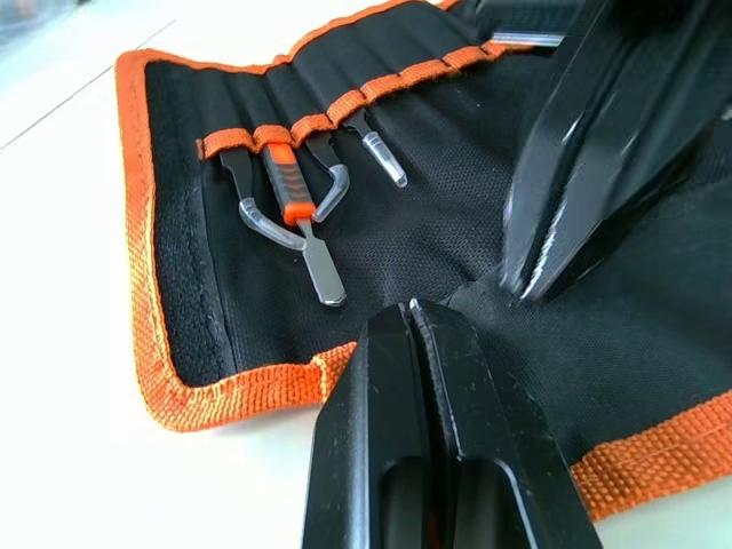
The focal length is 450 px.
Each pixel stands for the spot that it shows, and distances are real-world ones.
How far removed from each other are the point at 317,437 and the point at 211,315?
0.176 ft

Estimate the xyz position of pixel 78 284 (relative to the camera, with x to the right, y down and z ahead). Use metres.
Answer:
(-0.079, 0.003, 0.123)

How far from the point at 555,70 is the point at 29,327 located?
143 mm

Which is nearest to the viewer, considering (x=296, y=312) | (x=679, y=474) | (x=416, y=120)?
(x=679, y=474)

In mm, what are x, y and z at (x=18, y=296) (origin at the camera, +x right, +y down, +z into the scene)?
(-97, 6, 124)

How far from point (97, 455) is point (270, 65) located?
0.154m

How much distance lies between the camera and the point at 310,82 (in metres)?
0.170

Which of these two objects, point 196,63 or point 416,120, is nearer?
point 416,120

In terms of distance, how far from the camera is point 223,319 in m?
0.105

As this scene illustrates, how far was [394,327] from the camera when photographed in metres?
0.084

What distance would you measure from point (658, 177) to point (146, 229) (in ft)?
0.403

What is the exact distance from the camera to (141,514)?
87 mm

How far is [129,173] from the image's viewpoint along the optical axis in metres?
0.140

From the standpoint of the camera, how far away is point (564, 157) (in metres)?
0.086

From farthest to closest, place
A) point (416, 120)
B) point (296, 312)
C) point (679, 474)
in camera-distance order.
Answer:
point (416, 120) > point (296, 312) > point (679, 474)

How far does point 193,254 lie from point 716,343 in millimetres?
119

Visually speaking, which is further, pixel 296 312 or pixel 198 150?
pixel 198 150

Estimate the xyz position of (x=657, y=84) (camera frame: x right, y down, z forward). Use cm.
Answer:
(5.4, -3.5, 8.2)

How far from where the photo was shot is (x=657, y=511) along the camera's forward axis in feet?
0.249

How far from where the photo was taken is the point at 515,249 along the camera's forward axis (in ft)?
0.294

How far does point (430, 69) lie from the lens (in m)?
0.155

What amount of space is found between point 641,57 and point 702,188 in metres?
0.039
